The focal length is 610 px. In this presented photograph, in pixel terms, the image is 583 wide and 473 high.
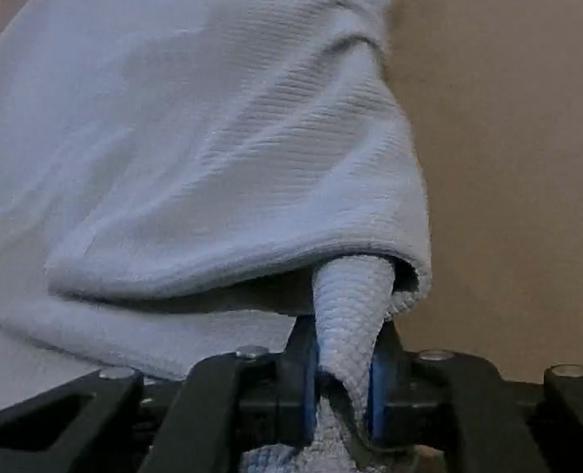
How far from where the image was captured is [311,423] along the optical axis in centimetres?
9.3

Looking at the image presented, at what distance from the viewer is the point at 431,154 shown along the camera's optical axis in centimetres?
22.1

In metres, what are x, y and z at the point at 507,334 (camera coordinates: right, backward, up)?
(0.060, -0.166, -0.028)

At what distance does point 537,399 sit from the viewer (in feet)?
0.280

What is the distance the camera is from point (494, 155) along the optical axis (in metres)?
0.212

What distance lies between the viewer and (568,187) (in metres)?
0.193

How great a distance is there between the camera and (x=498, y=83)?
0.238 metres

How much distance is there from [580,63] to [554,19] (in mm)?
39

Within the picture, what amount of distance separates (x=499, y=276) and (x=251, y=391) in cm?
11.1

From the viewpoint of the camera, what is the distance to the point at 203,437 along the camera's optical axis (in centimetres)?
7.3

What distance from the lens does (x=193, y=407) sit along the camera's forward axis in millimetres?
81

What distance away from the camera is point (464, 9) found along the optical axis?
28.2 cm

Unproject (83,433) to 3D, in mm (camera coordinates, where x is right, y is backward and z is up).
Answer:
(-26, -71, -25)

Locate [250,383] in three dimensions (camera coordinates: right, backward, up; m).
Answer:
(-0.006, -0.094, -0.023)
